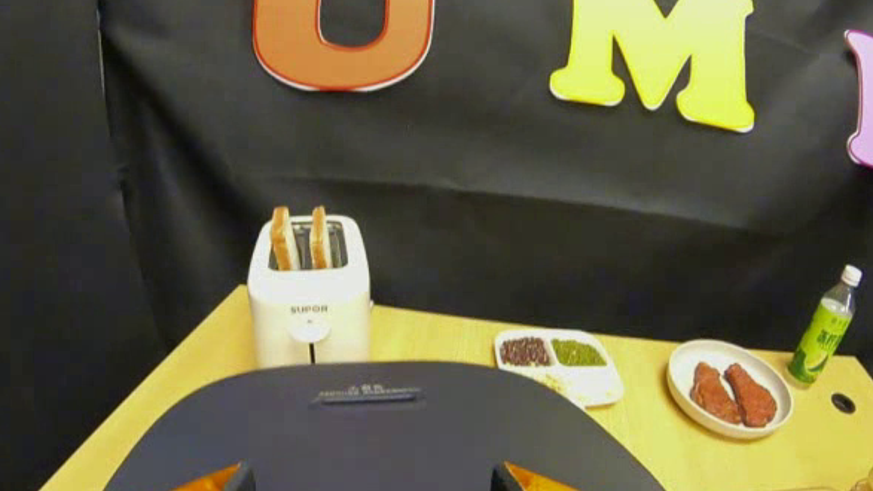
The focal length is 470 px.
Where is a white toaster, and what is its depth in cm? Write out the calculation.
Pixel: (308, 302)
Opposite edges: (249, 288), (369, 281)
Size in the image = √((369 - 249)² + (288 - 281)²) = 120 px
True size ≈ 10.9 cm
Distance from the camera = focal length · true size / size in the image = 470 · 10.9 / 120 = 42.7 cm
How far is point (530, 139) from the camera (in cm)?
57.3
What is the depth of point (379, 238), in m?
0.663
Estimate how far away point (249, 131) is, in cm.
62.0
